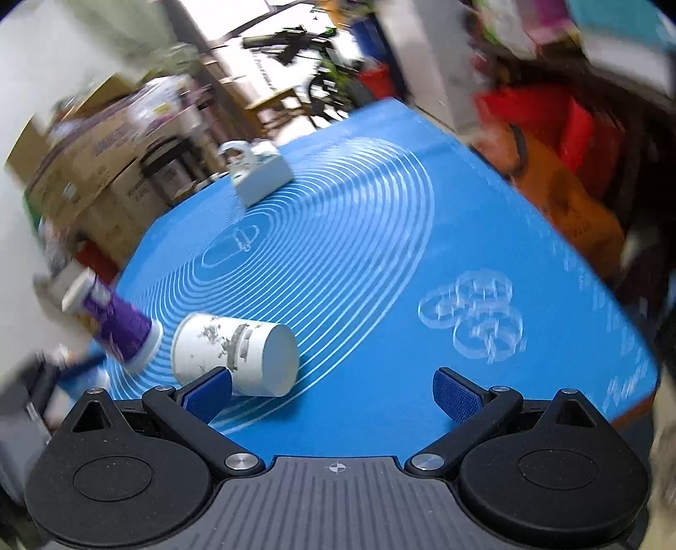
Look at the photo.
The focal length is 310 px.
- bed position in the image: Not found.
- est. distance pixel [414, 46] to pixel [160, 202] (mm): 1318
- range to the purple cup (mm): 291
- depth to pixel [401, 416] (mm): 181
